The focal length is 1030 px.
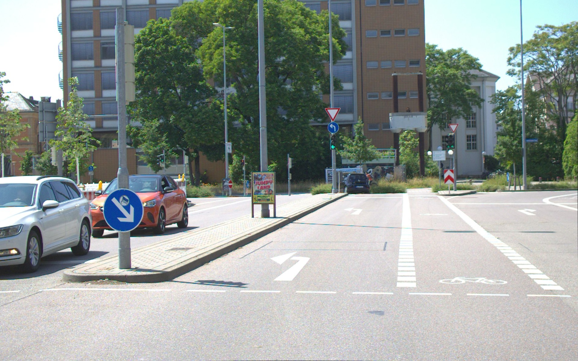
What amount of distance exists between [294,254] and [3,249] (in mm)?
5364

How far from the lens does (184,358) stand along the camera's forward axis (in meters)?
8.46

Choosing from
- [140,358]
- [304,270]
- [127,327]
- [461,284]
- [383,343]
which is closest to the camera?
[140,358]

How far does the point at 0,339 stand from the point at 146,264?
17.9ft

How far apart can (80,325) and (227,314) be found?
1.58 metres

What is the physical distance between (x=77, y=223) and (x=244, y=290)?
213 inches

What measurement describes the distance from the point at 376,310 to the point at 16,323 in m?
3.76

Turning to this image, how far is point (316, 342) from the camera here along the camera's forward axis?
30.1ft

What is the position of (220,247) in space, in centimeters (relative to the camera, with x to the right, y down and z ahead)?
(-117, 123, 1816)

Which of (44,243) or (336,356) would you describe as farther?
(44,243)

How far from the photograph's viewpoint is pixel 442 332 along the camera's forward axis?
9.65 m

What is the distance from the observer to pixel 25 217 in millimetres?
15640

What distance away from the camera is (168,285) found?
538 inches

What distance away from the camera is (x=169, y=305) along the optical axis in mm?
11613

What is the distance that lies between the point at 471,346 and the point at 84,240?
1019cm

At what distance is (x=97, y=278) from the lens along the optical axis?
13706mm

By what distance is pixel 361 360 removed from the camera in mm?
8389

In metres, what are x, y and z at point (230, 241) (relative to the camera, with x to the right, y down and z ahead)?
(-1.07, 1.21, 19.53)

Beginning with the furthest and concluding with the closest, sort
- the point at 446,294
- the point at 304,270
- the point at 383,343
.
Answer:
1. the point at 304,270
2. the point at 446,294
3. the point at 383,343

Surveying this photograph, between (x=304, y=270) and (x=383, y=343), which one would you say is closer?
(x=383, y=343)

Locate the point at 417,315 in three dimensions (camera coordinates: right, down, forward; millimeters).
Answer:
(1375, 1452, 10893)

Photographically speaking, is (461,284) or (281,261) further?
(281,261)

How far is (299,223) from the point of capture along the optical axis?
27502mm
